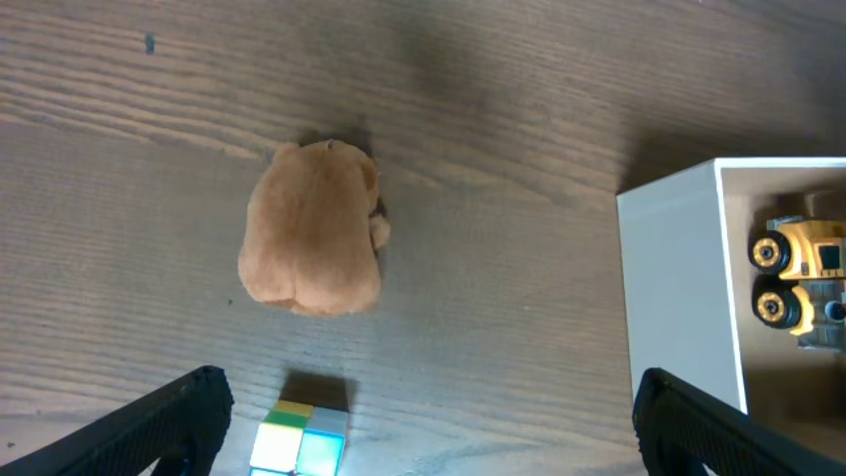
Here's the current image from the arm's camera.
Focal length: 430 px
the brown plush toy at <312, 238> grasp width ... 93 mm
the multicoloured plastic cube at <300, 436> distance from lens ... 254 mm
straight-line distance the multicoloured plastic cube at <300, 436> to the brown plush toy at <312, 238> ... 121 mm
